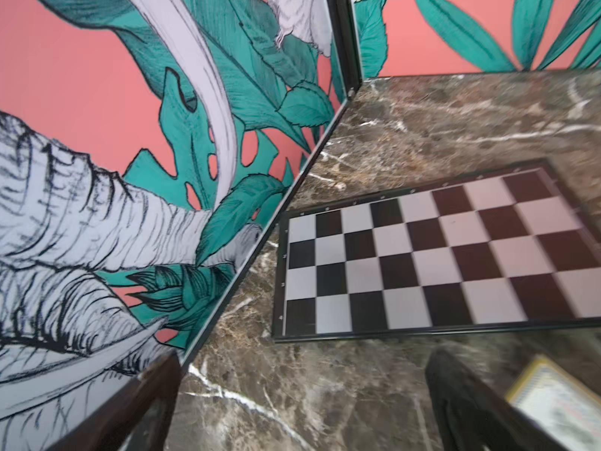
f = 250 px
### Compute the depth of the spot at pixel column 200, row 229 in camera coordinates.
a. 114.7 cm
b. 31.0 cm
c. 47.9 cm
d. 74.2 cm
b.

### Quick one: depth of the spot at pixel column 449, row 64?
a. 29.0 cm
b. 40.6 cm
b.

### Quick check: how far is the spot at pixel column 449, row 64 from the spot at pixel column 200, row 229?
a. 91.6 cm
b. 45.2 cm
b.

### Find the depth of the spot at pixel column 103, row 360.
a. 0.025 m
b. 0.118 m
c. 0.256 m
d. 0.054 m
c.

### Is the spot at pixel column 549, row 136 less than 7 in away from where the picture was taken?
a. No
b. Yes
a.

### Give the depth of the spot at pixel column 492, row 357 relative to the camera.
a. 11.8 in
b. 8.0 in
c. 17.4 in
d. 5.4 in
b.

